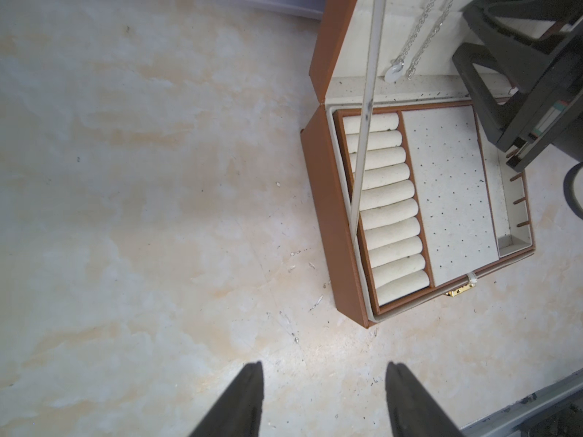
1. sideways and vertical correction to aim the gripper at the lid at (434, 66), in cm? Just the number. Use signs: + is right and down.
(9.6, -11.0)
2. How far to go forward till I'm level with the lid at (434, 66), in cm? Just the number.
17.5
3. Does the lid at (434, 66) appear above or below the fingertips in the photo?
above
